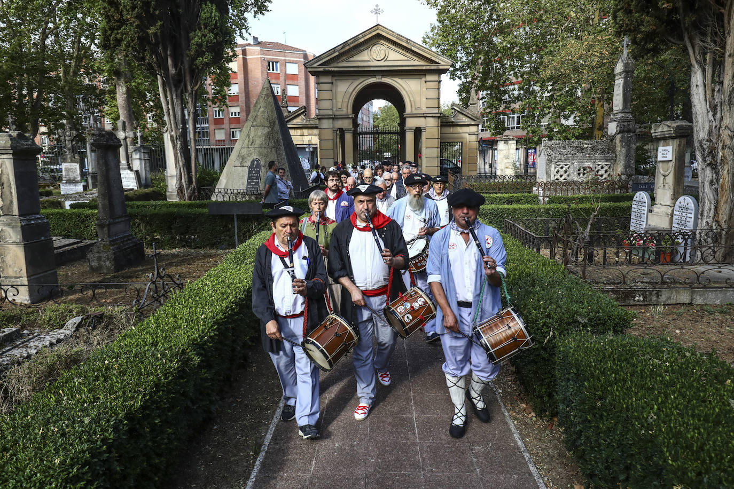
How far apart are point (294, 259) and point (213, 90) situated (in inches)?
1148

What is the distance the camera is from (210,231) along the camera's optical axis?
12828 mm

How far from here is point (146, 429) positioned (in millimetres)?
3234

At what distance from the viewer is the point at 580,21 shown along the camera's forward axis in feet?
76.0

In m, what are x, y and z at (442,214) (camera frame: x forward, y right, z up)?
(7.25, 1.14, 0.45)

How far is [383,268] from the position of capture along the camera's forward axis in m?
4.71

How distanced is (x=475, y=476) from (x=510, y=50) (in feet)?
89.2

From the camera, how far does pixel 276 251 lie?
13.9 ft

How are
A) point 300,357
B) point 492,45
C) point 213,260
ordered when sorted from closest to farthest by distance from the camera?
point 300,357
point 213,260
point 492,45

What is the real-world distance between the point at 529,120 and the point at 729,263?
703 inches

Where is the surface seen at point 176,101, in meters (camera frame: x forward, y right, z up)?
(15.70, -6.27, 4.72)

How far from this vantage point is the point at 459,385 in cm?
427

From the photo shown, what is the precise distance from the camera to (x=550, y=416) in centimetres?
443

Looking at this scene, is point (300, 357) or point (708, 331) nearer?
point (300, 357)

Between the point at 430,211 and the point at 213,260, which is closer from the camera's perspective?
the point at 430,211

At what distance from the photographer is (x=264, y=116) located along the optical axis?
55.9 feet

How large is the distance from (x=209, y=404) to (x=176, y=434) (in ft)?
2.39

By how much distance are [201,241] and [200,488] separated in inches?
392

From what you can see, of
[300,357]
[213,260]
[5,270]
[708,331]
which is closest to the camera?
[300,357]

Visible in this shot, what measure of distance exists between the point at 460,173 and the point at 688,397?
27.4 meters

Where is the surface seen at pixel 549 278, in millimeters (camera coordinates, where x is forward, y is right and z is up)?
(5496, 2107, -397)

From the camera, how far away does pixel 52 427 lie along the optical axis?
2.83m

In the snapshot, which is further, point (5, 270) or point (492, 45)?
point (492, 45)
